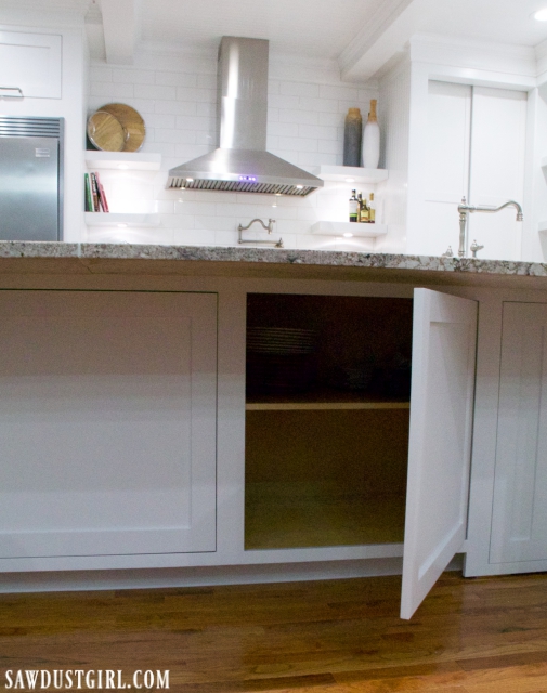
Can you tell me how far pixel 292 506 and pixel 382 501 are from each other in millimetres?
311

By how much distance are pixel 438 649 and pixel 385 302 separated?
1.33m

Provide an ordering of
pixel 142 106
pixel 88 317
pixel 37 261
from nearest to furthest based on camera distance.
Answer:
1. pixel 37 261
2. pixel 88 317
3. pixel 142 106

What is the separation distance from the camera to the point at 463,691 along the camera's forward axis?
3.47 feet

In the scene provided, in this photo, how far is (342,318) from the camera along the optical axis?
7.32ft

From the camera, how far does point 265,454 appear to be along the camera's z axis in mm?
2086

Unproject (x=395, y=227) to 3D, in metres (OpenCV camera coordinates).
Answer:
(0.80, -0.77, 3.73)

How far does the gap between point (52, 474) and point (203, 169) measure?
8.16ft

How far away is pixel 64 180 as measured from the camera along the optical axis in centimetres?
329

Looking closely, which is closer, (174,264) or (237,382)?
(174,264)

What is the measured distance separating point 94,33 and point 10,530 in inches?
120

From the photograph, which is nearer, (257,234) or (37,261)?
(37,261)

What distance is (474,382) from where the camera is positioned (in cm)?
143

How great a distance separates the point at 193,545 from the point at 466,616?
65 centimetres

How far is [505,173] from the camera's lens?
3.79 meters

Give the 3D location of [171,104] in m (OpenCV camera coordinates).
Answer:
(-0.67, -1.60, 3.80)

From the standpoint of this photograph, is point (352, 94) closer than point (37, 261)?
No

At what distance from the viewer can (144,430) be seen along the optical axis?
4.32 ft

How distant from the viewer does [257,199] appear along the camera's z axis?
390cm

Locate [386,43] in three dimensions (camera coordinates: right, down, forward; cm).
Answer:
(66, -178, 338)

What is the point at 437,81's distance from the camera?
364 cm

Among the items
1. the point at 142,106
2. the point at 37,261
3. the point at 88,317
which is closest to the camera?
the point at 37,261

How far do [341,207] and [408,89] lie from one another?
0.87 metres
